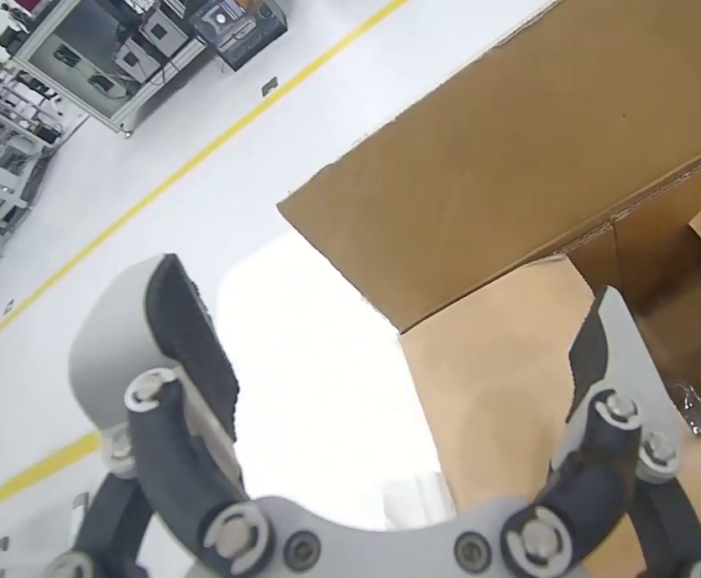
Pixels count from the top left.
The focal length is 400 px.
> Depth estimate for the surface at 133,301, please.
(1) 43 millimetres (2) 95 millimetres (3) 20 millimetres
(2)
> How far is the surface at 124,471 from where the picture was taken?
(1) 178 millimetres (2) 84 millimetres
(2)
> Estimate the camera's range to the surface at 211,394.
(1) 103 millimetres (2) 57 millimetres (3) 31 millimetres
(1)
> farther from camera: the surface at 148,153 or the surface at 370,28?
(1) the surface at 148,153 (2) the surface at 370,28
(1)
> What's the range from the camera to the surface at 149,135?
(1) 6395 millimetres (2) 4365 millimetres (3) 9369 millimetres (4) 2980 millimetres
(4)
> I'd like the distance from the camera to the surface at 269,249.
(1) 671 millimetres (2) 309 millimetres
(1)
